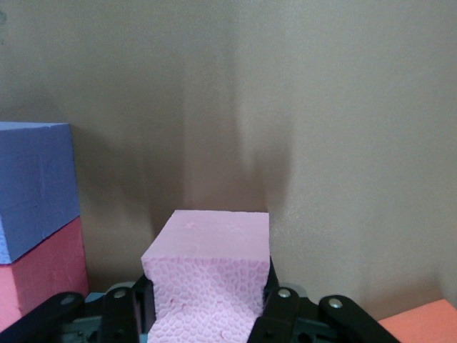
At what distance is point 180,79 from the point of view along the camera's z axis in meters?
0.16

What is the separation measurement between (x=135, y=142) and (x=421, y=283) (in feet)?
0.70

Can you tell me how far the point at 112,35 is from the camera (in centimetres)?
15.4

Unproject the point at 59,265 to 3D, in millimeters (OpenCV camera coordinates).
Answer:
(-100, 53, 160)

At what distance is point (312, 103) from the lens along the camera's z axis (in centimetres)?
16.1

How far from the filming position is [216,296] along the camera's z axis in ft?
0.41

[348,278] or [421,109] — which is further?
[348,278]

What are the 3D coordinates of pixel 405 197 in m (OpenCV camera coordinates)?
(0.110, 0.015, 0.174)

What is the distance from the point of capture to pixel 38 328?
0.09m

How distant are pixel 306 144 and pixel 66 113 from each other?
0.15 meters

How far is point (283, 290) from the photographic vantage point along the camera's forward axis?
11.7 cm

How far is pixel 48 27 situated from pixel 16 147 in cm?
7.5

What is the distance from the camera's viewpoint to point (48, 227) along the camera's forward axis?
0.15 metres

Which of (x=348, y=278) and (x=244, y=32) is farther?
(x=348, y=278)

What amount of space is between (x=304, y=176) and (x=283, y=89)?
5.4cm

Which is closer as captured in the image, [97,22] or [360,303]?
[97,22]

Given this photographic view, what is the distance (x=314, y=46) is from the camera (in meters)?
0.15
